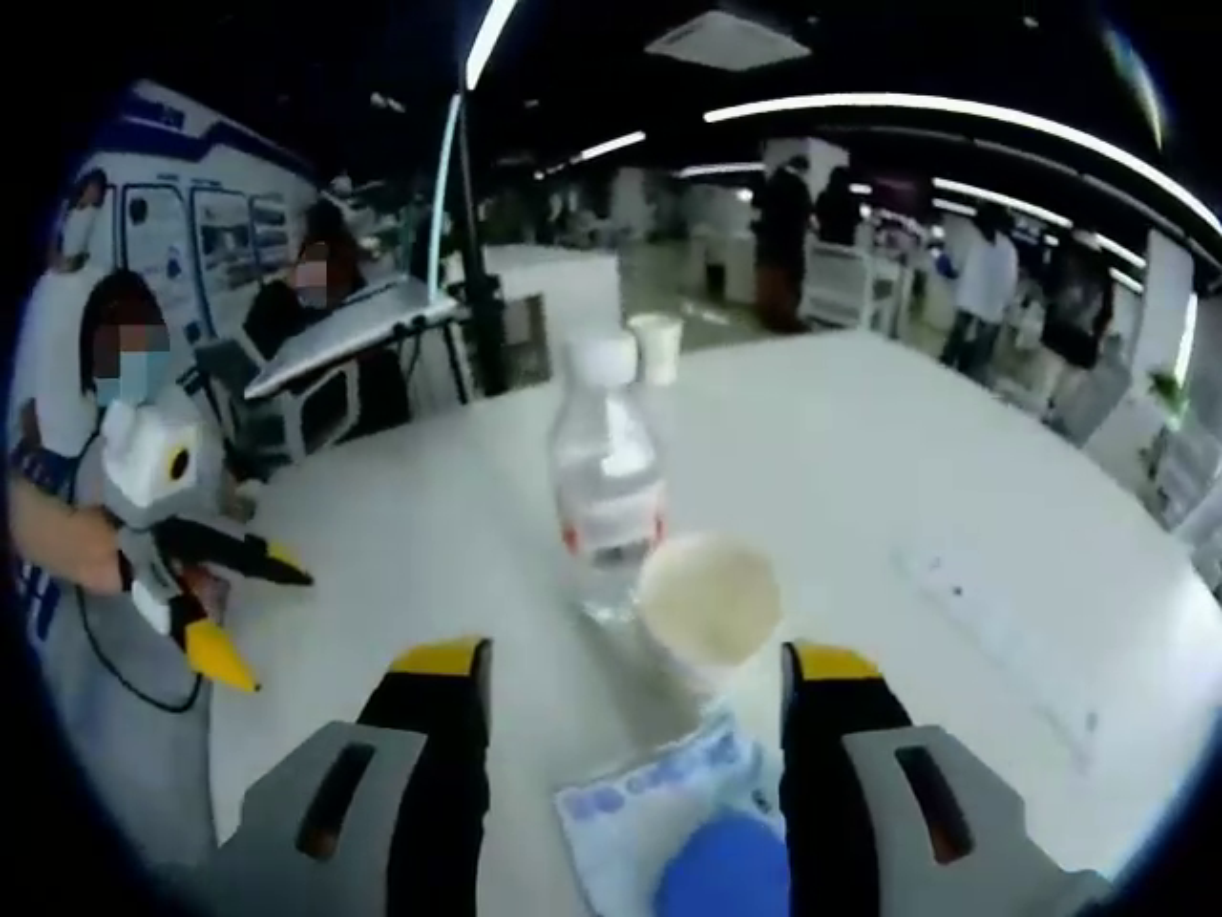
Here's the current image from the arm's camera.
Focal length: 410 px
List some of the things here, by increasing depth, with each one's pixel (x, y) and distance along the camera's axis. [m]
white paper cup: [709, 606]; 0.173 m
clear plastic bottle: [608, 480]; 0.175 m
white paper cup: [657, 337]; 0.490 m
flat monitor: [902, 193]; 1.995 m
white chair: [839, 285]; 2.094 m

